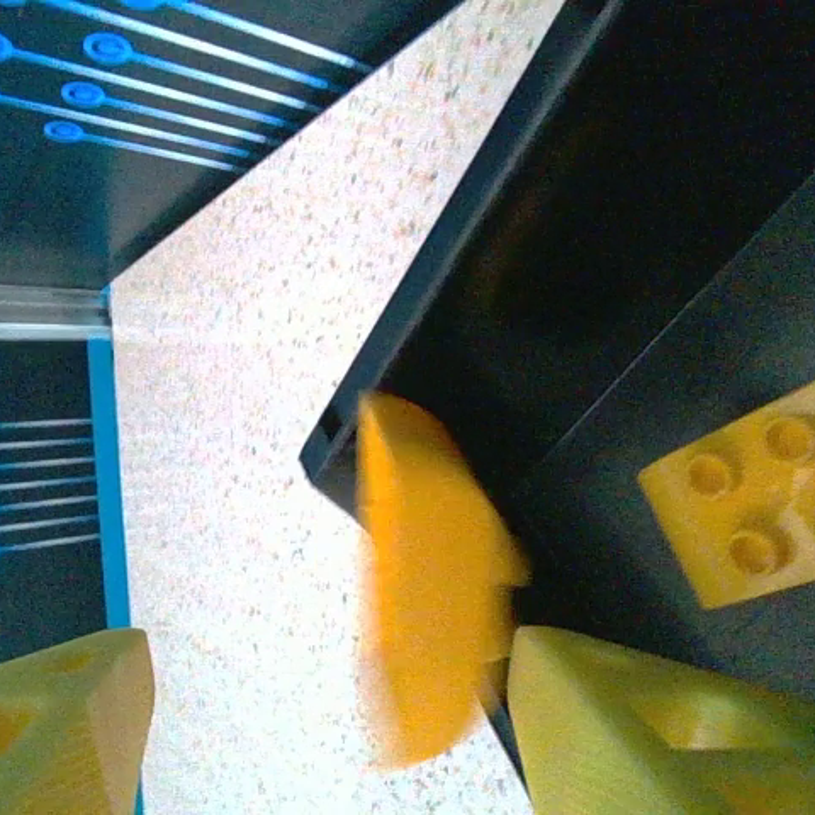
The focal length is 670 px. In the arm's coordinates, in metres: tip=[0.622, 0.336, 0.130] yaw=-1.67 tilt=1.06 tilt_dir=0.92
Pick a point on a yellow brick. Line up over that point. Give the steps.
Yellow brick: pixel (768, 483)
Going straight down, the gripper lands at: (697, 569)
Error right in the picture: about 0.016 m
Error up in the picture: about 0.021 m
Picture right, in the arm's axes = (cos(yaw), sin(yaw)) = (cos(-1.67), sin(-1.67)) = (-0.099, -0.995)
Picture up, in the arm's axes = (-sin(yaw), cos(yaw)) = (0.995, -0.099)
Move = error right * picture right + error up * picture up = 0.016 * (-0.099, -0.995) + 0.021 * (0.995, -0.099) = (0.019, -0.018) m
Goal = tip + move = (0.622, 0.336) + (0.019, -0.018) = (0.641, 0.318) m
Distance to move = sqrt(0.019^2 + (-0.018)^2) = 0.026 m
Lined up to begin with (within 0.02 m)? 0.026 >= 0.02, so no
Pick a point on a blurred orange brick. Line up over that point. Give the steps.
Blurred orange brick: pixel (427, 576)
Going straight down, the gripper lands at: (697, 569)
Error right in the picture: about -0.007 m
Error up in the picture: about 0.007 m
Picture right, in the arm's axes = (cos(yaw), sin(yaw)) = (cos(-1.67), sin(-1.67)) = (-0.099, -0.995)
Picture up, in the arm's axes = (-sin(yaw), cos(yaw)) = (0.995, -0.099)
Move = error right * picture right + error up * picture up = -0.007 * (-0.099, -0.995) + 0.007 * (0.995, -0.099) = (0.008, 0.006) m
Goal = tip + move = (0.622, 0.336) + (0.008, 0.006) = (0.630, 0.342) m
Distance to move = sqrt(0.008^2 + 0.006^2) = 0.010 m
Lined up to begin with (within 0.02 m)? 0.010 < 0.02, so yes
